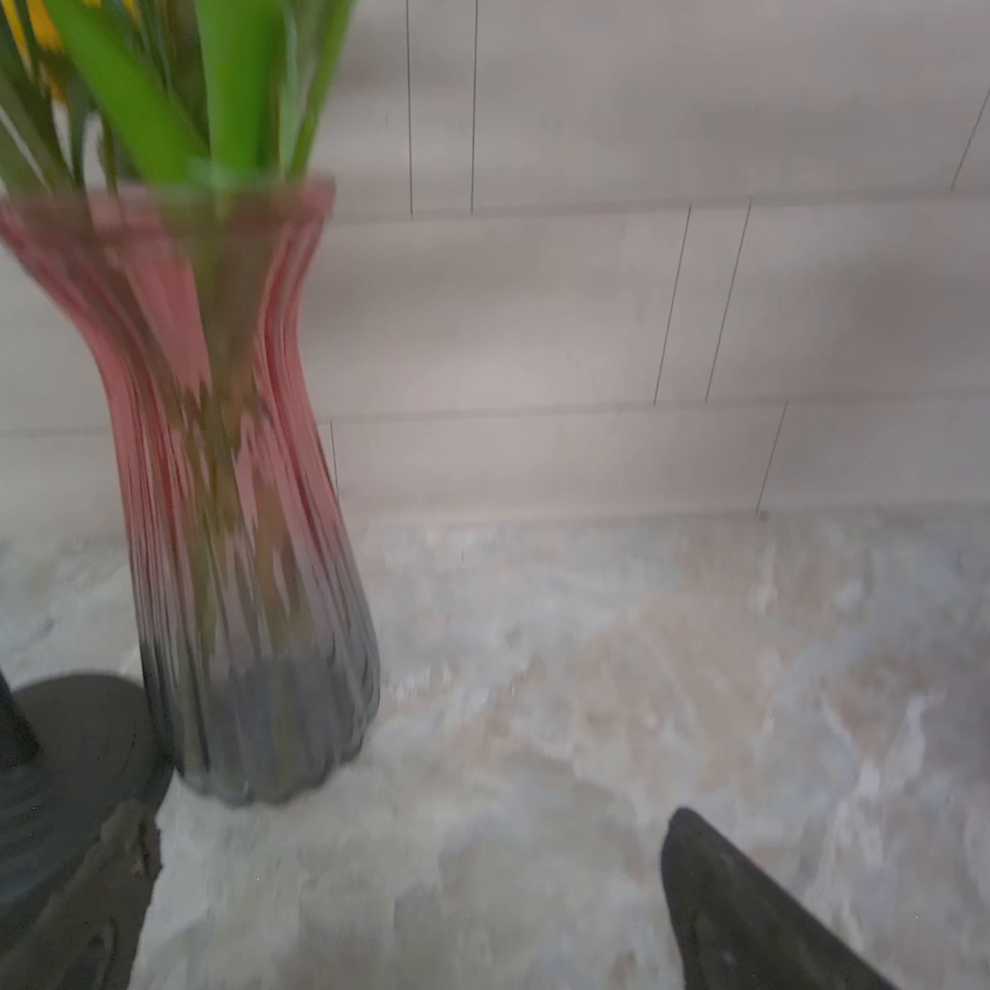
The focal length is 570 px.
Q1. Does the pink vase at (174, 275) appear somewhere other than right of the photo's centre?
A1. Yes.

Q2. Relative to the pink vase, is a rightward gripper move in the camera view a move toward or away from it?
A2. Away from.

